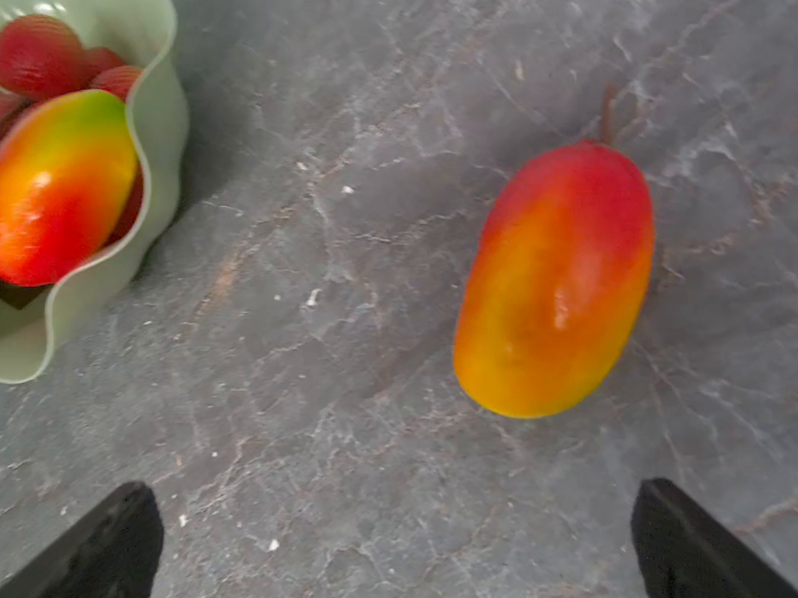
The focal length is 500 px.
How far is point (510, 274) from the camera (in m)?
0.148
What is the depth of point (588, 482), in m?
0.166
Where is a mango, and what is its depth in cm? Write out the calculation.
Pixel: (62, 170)
Endpoints: (7, 281), (104, 91)
Size in the image = sqrt((104 - 7)^2 + (281 - 91)^2) = 213 px
Real size ≈ 8.5 cm
Distance = focal length * real size / size in the image = 500 * 8.5 / 213 = 20.0 cm
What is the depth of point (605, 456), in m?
0.166
